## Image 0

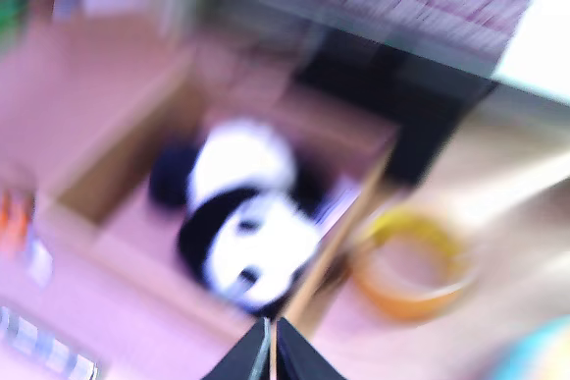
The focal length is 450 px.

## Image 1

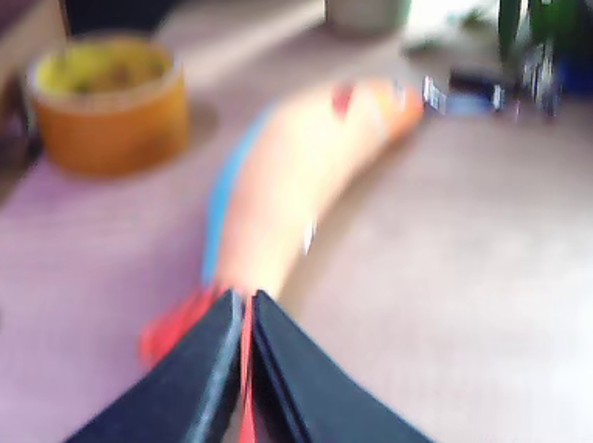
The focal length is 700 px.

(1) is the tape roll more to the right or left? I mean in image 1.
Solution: left
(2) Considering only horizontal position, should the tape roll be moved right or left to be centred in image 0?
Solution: left
